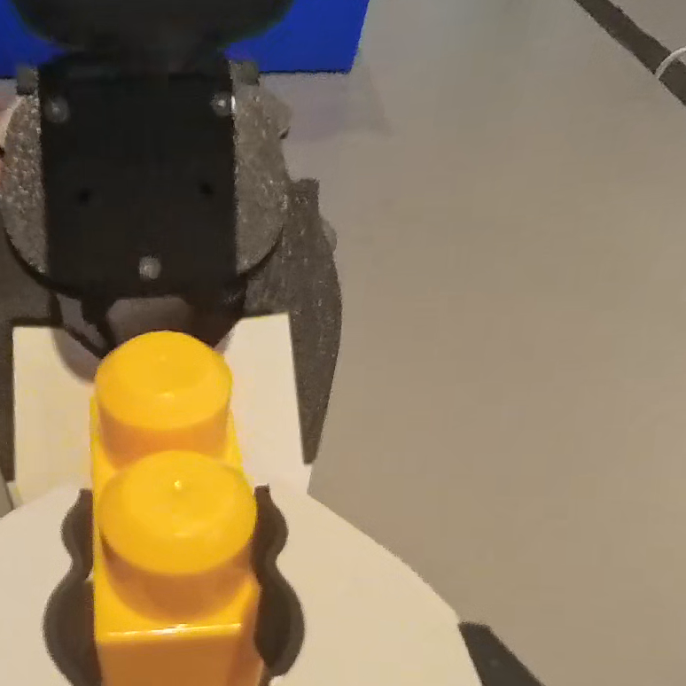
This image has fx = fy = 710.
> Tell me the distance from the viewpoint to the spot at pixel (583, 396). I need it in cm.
31.2 centimetres
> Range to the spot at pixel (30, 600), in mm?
83 millimetres
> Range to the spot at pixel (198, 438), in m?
0.132 metres
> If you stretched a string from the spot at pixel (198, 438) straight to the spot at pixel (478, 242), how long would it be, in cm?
28.1 centimetres
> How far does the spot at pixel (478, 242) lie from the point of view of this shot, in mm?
393 millimetres
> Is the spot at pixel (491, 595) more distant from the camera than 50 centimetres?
nope
